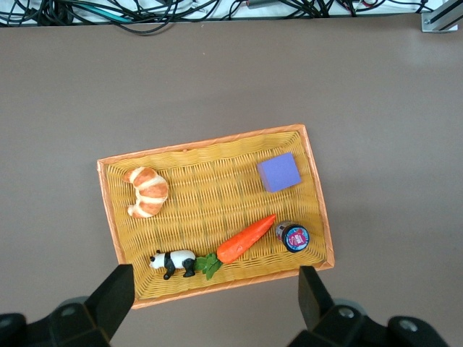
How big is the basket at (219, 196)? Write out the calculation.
Actual size ≈ 39.9 cm
Opposite edges: (112, 235), (321, 191)
Apparent size = √((321 - 112)² + (235 - 191)²) = 214 px
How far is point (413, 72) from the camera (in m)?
0.616
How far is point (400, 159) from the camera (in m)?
0.611
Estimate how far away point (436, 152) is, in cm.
61.6
